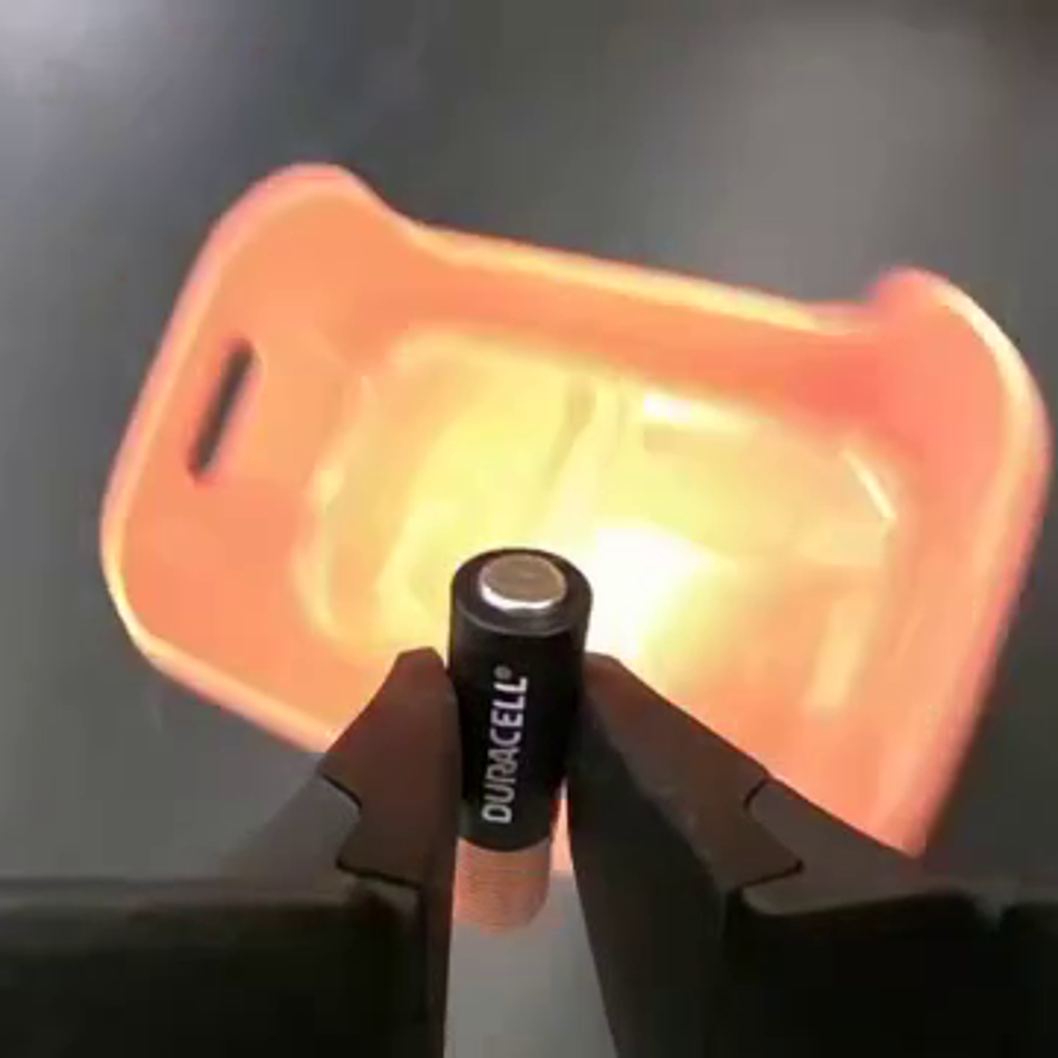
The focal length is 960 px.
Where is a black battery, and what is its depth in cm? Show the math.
Location: (512, 721)
Opposite edges: (509, 851), (523, 552)
Size in pixels = sqrt((523 - 509)^2 + (851 - 552)^2) = 299 px
True size ≈ 3.2 cm
Depth = focal length * true size / size in pixels = 960 * 3.2 / 299 = 10.3 cm
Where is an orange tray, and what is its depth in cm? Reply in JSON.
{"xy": [648, 501], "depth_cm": 22.5}
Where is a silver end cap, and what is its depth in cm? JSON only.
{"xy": [521, 598], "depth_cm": 9.2}
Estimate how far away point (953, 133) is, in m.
0.21
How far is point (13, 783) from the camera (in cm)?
27.9
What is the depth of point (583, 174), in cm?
24.7
